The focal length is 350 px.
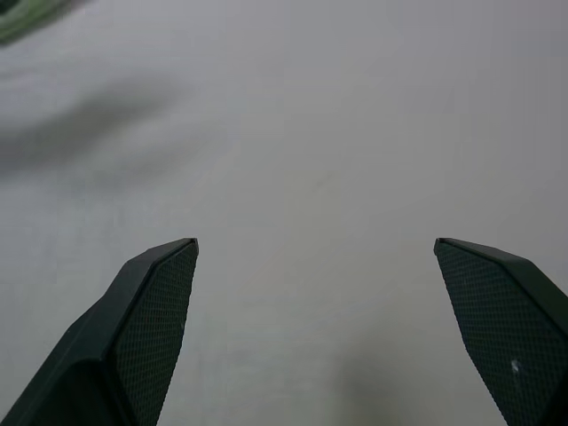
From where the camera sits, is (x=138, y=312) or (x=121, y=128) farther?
(x=121, y=128)

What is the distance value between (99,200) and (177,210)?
0.052 meters

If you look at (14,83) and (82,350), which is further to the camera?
(14,83)

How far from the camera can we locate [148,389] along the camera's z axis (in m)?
0.067

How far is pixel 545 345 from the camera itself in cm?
6.1

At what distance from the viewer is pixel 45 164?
0.232 m

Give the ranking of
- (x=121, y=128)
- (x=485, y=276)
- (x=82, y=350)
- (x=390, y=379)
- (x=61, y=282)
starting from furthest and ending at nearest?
(x=121, y=128)
(x=61, y=282)
(x=390, y=379)
(x=485, y=276)
(x=82, y=350)

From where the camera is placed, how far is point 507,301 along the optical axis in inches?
2.77

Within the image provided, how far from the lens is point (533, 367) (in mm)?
63

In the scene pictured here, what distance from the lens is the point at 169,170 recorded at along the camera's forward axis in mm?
212

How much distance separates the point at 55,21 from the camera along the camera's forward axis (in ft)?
1.195

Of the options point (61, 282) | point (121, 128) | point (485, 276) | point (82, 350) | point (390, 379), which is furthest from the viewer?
point (121, 128)

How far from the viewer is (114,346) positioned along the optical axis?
57 mm

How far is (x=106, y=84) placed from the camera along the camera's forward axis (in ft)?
0.924

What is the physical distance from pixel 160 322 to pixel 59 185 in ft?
0.615

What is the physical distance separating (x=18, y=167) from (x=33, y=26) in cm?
22.4

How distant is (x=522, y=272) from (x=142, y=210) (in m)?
0.176

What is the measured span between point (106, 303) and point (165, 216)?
0.421 ft

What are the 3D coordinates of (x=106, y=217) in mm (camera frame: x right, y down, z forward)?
(-96, 3, 194)

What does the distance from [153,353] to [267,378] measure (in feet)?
0.184

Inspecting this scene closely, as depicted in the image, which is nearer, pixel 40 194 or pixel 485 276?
pixel 485 276

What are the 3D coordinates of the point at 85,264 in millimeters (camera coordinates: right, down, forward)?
(-98, 26, 175)

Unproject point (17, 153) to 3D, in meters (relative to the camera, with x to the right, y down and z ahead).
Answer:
(-0.186, -0.042, 0.245)
